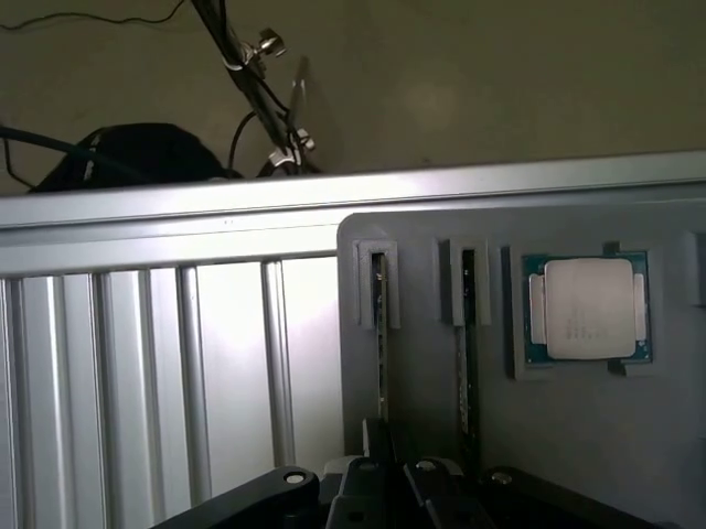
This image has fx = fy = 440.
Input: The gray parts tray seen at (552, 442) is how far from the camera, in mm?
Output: It's about 191 mm away.
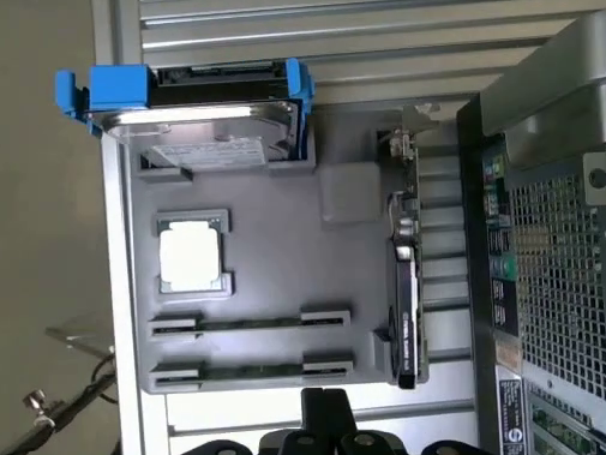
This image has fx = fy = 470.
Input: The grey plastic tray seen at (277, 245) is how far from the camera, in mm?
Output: It's about 359 mm away.
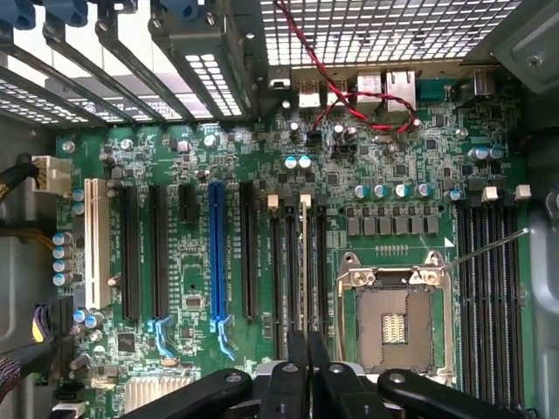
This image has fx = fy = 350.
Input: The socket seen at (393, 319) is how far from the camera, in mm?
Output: It's about 229 mm away.
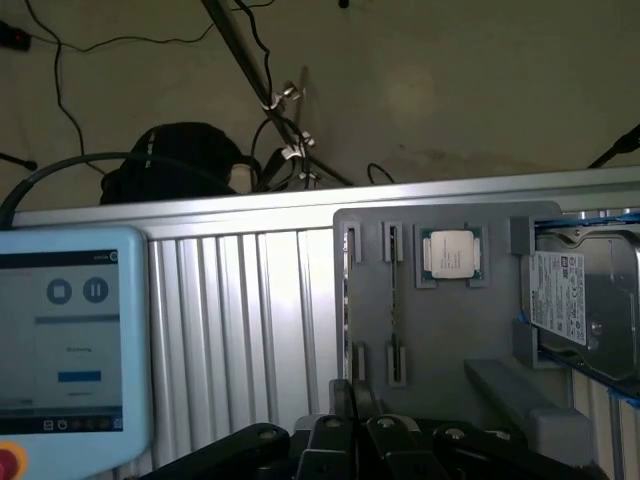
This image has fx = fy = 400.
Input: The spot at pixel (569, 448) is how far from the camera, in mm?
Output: It's about 222 mm away.
